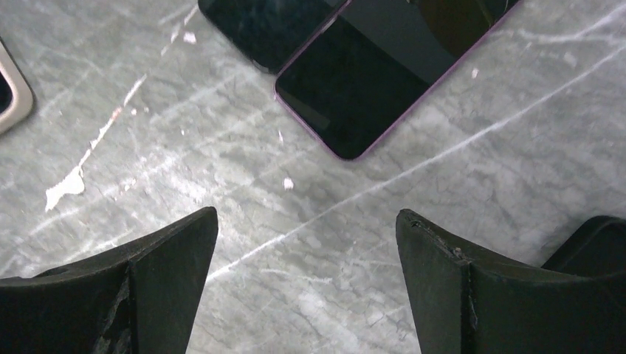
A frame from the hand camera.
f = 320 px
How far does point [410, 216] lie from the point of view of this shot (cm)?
I'd say 13.0 cm.
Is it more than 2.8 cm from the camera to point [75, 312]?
yep
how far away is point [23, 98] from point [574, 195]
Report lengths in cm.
That's roughly 35.1 cm.
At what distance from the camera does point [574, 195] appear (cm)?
Point [574, 195] sits about 18.8 cm away.
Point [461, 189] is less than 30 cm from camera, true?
yep
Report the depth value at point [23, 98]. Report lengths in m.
0.207 m, roughly.
